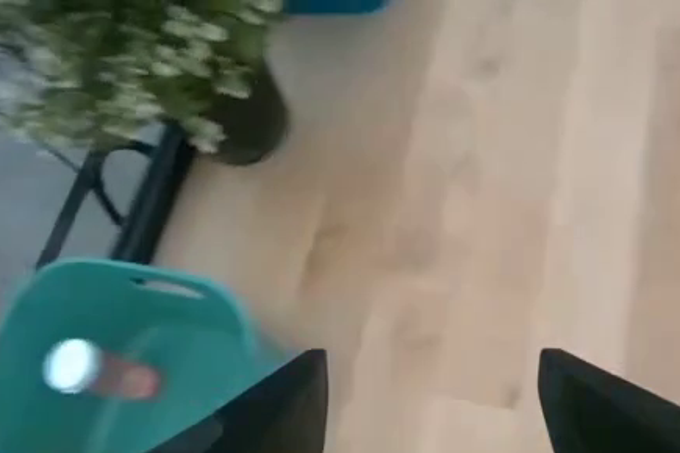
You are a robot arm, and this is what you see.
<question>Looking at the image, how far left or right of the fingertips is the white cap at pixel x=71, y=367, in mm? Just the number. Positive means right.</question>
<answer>-172</answer>
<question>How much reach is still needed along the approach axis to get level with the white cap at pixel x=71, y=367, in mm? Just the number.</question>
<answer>128</answer>
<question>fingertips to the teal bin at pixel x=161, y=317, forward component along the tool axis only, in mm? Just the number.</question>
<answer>188</answer>
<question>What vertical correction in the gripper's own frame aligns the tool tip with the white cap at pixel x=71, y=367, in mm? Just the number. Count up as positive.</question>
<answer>-70</answer>
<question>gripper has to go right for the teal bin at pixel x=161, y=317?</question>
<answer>No.</answer>
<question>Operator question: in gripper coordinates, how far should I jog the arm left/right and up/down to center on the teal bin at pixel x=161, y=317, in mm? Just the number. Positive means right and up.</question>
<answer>-151, -69</answer>
